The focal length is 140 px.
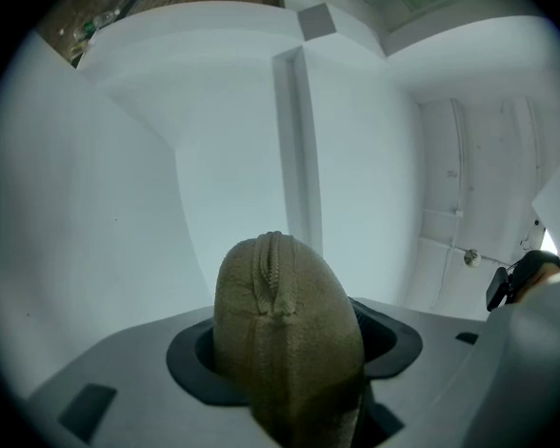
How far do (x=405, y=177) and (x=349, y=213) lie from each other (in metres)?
0.882

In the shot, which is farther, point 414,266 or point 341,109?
point 414,266

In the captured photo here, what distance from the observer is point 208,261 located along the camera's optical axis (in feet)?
2.714

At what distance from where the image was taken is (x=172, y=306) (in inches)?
21.72

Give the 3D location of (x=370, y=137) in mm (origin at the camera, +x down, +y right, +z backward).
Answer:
(-651, 656, -860)

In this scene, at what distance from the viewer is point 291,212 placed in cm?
92.8

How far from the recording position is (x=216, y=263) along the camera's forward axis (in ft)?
2.773

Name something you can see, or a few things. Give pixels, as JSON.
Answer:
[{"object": "case", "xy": [287, 338]}]

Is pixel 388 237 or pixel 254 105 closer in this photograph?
pixel 254 105

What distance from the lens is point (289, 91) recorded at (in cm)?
76.5

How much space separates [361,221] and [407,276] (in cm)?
154.2

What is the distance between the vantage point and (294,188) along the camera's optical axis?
35.54 inches

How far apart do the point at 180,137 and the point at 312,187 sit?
31.50 inches

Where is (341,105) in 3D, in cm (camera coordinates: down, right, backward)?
(-78.8, 38.6, -74.0)

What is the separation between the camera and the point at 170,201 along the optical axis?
0.671 m

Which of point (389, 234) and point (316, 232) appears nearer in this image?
point (316, 232)

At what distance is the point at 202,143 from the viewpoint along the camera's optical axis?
696 mm

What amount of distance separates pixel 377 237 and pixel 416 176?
38.27 inches
